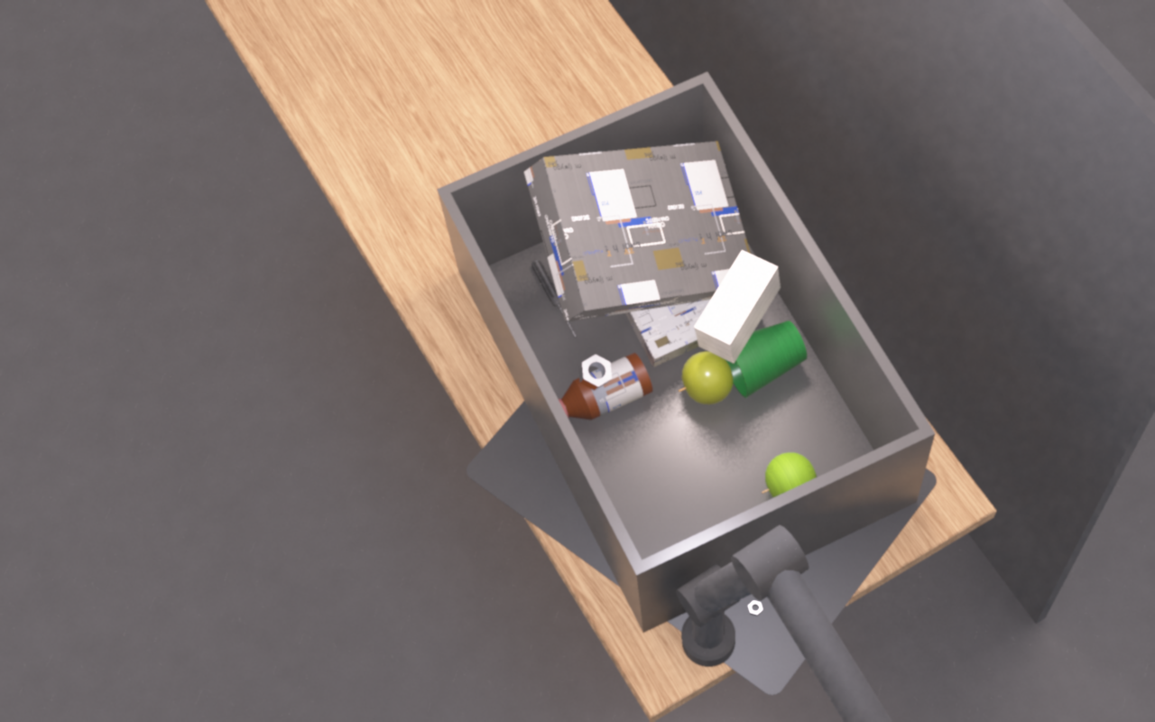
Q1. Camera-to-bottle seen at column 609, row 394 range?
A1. approximately 2.35 metres

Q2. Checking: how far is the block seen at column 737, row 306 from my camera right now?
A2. approximately 2.28 metres

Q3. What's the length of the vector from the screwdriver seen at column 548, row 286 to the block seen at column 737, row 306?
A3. approximately 0.32 metres

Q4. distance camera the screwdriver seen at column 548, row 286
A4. approximately 2.48 metres

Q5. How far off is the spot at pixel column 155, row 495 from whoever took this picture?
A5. approximately 3.26 metres

